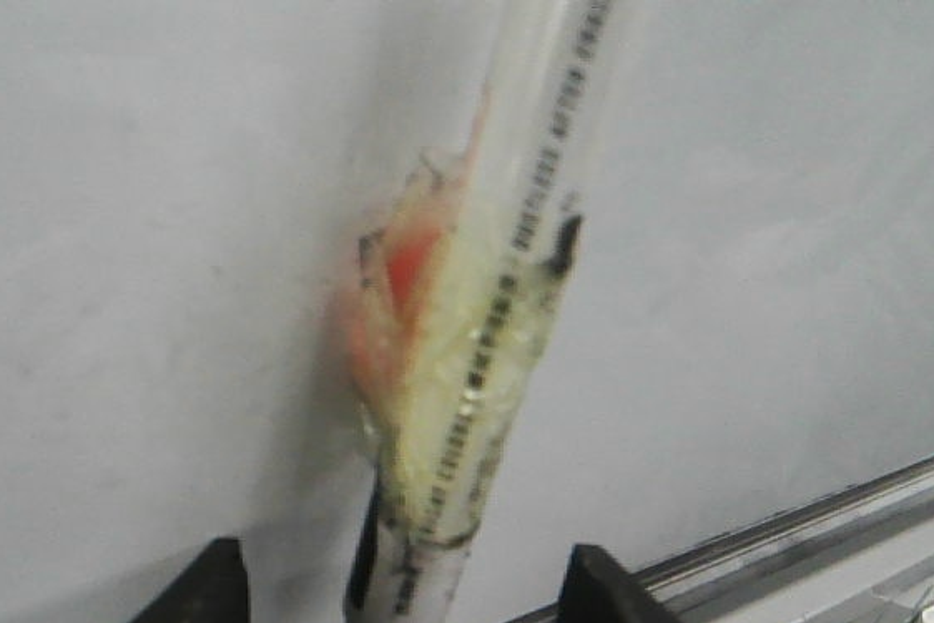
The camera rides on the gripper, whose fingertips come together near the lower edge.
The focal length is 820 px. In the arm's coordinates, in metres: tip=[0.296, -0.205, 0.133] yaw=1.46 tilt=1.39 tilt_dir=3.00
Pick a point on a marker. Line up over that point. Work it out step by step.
Marker: pixel (456, 416)
Where the gripper would land: (403, 598)
Error right in the picture ~ 0.001 m
Error up in the picture ~ -0.001 m
Picture right, in the arm's axes = (cos(yaw), sin(yaw)) = (cos(1.46), sin(1.46)) = (0.111, 0.994)
Picture up, in the arm's axes = (-sin(yaw), cos(yaw)) = (-0.994, 0.111)
Move = error right * picture right + error up * picture up = 0.001 * (0.111, 0.994) + (-0.001) * (-0.994, 0.111) = (0.001, 0.001) m
New position = tip + move = (0.296, -0.205) + (0.001, 0.001) = (0.297, -0.204) m
Distance to move = sqrt(0.001**2 + 0.001**2) = 0.001 m
Lined up before moving (within 0.02 m)? 0.001 < 0.02, so yes
